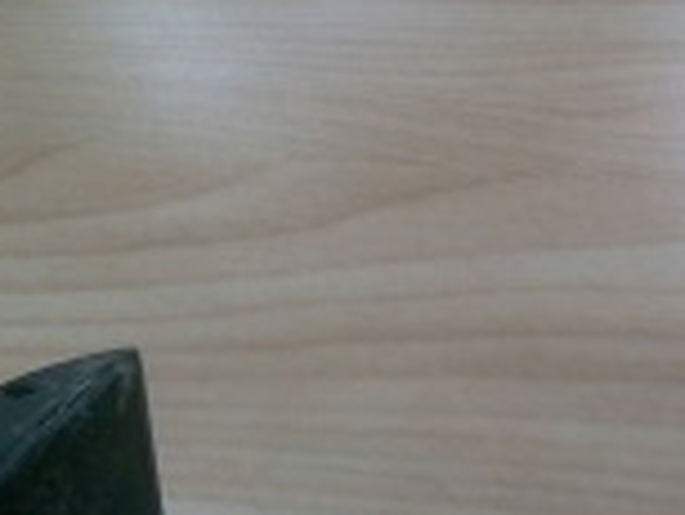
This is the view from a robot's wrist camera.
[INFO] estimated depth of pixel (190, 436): 7.1 in.
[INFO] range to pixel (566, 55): 9.3 in.
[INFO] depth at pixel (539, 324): 7.0 in.
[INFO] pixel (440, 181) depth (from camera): 8.4 in.
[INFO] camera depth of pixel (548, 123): 8.6 in.
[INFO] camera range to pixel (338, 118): 9.3 in.
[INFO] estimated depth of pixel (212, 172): 9.1 in.
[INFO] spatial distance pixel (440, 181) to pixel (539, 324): 1.8 in.
